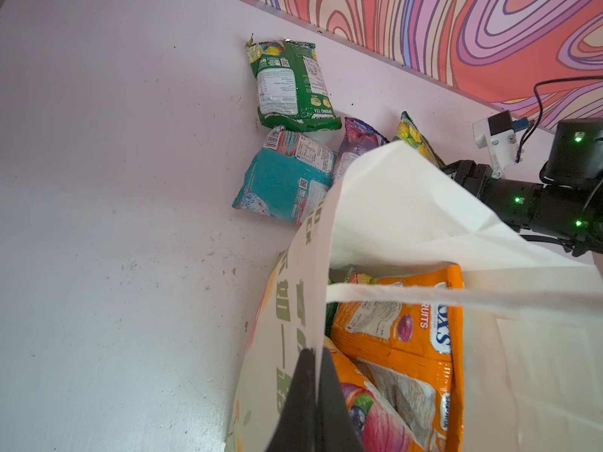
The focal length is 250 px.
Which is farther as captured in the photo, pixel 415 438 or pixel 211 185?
pixel 211 185

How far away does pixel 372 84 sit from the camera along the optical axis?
18.47 inches

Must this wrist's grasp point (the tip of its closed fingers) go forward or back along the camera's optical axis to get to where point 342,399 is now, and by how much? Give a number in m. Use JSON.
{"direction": "back", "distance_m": 0.026}

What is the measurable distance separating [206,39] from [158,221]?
27.0 centimetres

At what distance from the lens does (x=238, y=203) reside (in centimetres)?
31.0

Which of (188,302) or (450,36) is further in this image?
(450,36)

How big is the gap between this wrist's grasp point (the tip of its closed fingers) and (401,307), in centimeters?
13.9

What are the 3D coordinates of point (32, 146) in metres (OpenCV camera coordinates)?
(-0.294, -0.081, 0.283)

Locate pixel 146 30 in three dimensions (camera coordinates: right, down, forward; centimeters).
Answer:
(-21.6, -25.4, 35.3)

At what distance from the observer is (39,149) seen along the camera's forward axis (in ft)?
0.935

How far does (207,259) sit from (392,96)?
1.413ft

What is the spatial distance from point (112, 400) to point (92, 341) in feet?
0.193

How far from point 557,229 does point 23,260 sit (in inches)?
22.81

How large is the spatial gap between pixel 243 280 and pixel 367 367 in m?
0.171

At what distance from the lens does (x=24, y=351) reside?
0.248 m

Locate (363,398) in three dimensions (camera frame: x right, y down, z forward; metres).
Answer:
(0.045, 0.119, 0.186)

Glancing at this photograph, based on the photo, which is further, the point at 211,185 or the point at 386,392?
the point at 211,185

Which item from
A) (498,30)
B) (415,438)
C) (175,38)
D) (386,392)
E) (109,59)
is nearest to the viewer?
(415,438)

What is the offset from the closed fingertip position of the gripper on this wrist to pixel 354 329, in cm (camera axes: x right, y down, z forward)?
(4.7, 4.3, 14.6)

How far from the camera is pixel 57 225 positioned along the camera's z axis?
0.275m

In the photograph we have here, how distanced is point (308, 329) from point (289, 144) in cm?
27.4

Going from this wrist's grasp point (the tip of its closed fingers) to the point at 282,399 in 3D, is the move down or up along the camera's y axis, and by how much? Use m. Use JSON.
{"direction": "down", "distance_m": 0.019}

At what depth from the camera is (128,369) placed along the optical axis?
26.8 cm

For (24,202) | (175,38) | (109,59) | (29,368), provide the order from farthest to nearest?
(175,38) > (109,59) > (24,202) > (29,368)

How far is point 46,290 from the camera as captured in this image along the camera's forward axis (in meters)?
0.262

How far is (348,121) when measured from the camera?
38.3cm

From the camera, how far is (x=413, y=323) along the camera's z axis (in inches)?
7.77
